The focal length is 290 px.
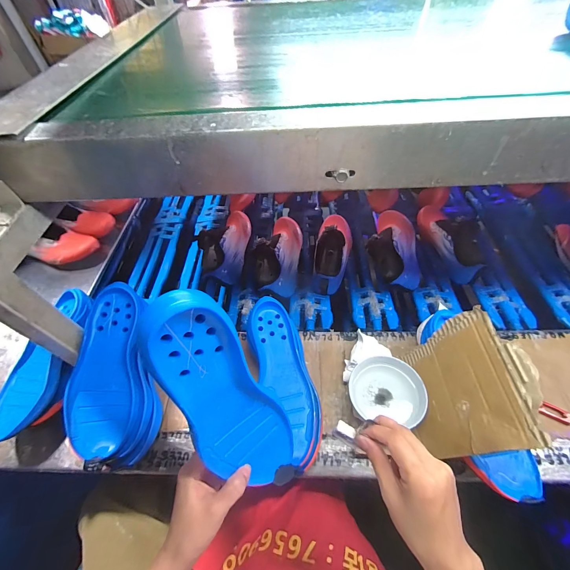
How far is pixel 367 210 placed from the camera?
2.594 ft

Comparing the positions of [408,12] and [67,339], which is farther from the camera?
[408,12]

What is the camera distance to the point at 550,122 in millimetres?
283

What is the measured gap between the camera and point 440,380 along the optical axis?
416mm

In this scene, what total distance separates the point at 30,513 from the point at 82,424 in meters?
0.58

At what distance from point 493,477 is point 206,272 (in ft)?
2.00

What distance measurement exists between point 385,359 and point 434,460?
18.5 cm

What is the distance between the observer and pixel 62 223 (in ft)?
2.31

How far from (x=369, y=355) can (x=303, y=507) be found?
25.7 cm

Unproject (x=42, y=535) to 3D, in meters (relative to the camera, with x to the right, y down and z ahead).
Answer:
(-0.645, 0.667, 0.759)

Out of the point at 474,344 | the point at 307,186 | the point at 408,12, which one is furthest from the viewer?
the point at 408,12

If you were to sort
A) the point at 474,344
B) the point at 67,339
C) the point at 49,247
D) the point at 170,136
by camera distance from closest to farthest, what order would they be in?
1. the point at 170,136
2. the point at 474,344
3. the point at 67,339
4. the point at 49,247

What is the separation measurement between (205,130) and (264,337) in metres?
0.32

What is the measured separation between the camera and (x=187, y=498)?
11.60 inches

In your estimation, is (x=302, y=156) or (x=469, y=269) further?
(x=469, y=269)

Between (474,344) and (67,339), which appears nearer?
(474,344)

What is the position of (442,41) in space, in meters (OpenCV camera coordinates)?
(0.266, -0.410, 0.481)

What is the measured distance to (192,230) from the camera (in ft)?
2.74

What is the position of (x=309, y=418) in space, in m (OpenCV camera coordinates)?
(0.038, 0.202, 0.432)

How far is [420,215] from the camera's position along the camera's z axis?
2.495 feet

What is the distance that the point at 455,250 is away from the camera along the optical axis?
633mm

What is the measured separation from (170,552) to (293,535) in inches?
8.72

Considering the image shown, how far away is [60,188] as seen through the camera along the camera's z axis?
35.4 centimetres
